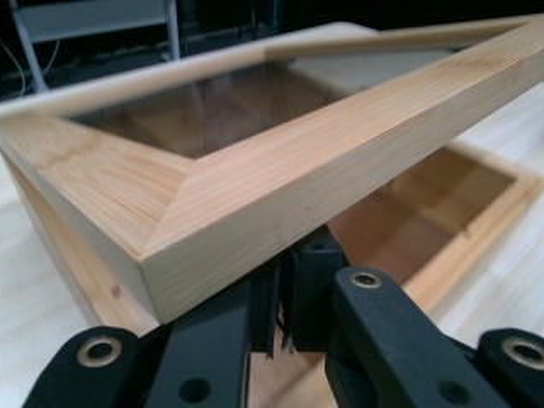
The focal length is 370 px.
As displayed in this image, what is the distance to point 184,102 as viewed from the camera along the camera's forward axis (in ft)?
0.936

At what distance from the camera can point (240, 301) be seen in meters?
0.068

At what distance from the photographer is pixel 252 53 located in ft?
1.071

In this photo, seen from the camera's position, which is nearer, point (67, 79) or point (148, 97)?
point (148, 97)

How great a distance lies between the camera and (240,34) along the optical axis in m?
2.762

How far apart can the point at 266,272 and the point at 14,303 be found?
20.5 centimetres

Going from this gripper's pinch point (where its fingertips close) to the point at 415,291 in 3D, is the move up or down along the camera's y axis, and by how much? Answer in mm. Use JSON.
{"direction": "down", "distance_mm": 27}

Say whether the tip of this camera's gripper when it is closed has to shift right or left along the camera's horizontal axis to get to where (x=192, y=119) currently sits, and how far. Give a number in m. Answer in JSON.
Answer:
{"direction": "left", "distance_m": 0.063}

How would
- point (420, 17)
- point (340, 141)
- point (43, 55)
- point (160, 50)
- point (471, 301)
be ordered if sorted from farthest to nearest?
point (160, 50) → point (43, 55) → point (420, 17) → point (471, 301) → point (340, 141)

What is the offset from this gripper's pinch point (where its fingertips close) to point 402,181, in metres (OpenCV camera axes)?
(0.094, -0.024, 0.162)

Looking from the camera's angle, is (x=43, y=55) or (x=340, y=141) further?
(x=43, y=55)

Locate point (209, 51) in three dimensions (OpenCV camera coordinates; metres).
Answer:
(-0.420, -1.024, 2.451)

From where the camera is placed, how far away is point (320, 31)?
2.263 feet

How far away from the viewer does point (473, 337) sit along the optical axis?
0.728ft

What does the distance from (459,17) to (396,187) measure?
3.381 feet

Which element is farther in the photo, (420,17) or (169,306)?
(420,17)

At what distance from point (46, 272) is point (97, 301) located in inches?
5.24

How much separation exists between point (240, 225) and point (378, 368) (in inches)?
1.28

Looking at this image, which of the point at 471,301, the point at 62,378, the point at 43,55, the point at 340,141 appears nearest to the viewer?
the point at 62,378

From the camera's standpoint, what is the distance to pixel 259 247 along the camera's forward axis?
0.074m

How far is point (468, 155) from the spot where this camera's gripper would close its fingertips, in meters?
0.174

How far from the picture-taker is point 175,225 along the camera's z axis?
0.065 metres

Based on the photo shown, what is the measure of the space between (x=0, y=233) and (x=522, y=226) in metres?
0.393

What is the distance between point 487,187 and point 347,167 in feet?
0.607

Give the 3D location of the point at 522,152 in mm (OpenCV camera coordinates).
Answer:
(251, -52, 392)

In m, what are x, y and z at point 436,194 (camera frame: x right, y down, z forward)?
(0.110, -0.006, 0.260)

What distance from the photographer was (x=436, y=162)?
0.821 feet
